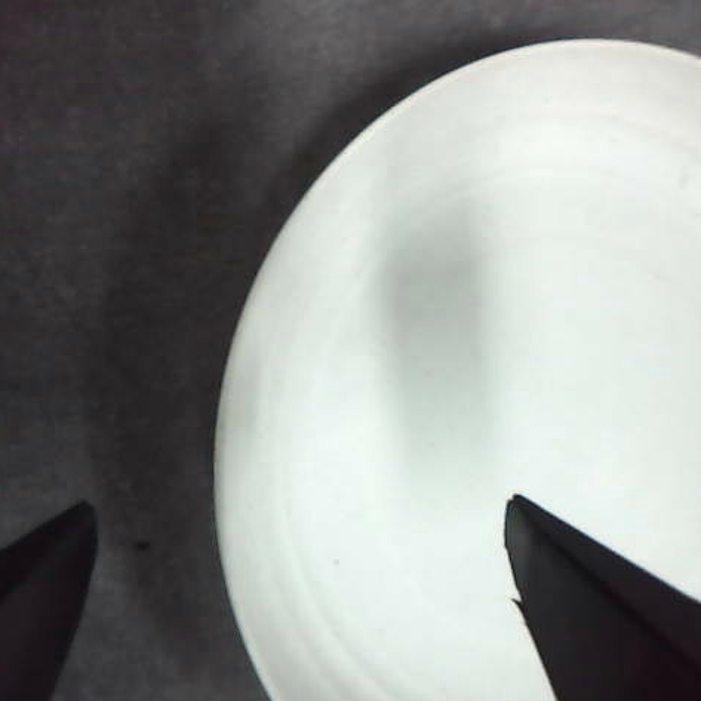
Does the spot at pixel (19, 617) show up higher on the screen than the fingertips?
No.

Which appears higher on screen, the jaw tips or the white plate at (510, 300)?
The white plate at (510, 300).

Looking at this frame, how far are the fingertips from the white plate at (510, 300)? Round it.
0.10 m.

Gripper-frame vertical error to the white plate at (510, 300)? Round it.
0.02 m up.

